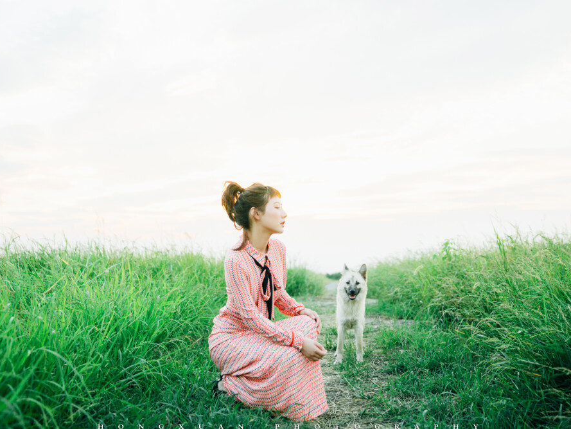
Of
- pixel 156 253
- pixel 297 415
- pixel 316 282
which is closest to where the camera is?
pixel 297 415

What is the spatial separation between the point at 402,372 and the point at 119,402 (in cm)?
263

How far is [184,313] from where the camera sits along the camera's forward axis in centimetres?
427

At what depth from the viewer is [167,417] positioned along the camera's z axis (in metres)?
2.58

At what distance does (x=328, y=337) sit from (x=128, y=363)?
2.80 meters

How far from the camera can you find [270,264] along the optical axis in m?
3.04

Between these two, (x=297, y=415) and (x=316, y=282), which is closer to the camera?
(x=297, y=415)

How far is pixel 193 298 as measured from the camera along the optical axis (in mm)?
4764

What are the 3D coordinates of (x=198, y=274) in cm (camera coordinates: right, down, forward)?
(-152, 105, 632)

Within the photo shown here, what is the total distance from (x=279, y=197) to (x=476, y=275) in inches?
129

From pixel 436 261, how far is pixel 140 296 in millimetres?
5007

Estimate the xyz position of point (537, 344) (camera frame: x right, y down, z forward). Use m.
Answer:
(1.83, 0.95, 2.58)

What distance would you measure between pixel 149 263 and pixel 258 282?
3791 millimetres

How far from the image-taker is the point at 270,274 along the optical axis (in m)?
3.03

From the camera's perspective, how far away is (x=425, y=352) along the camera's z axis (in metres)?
3.78

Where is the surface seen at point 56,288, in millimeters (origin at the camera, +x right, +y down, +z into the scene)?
(-2488, 805, 3939)

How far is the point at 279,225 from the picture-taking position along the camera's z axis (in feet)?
9.65

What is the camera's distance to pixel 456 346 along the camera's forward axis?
3964 millimetres

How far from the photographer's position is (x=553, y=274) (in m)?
3.39

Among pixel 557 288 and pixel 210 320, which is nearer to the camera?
pixel 557 288

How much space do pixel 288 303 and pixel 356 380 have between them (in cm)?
112

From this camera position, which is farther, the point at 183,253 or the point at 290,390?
the point at 183,253

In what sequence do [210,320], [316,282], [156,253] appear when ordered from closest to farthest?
[210,320]
[156,253]
[316,282]
